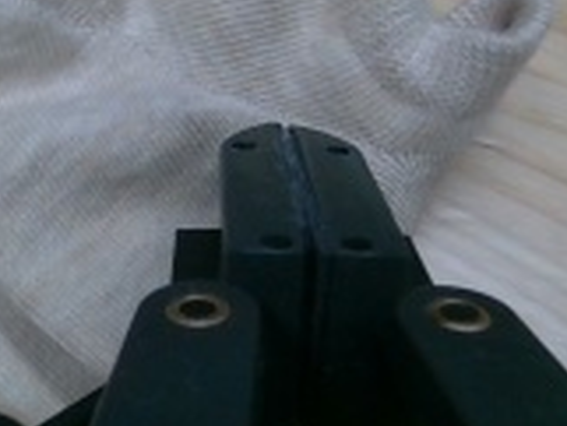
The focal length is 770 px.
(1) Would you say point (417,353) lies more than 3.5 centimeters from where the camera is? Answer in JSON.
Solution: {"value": true}
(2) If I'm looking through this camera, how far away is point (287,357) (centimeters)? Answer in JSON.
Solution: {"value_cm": 7.6}
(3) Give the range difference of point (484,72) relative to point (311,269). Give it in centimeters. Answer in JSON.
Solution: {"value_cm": 4.2}
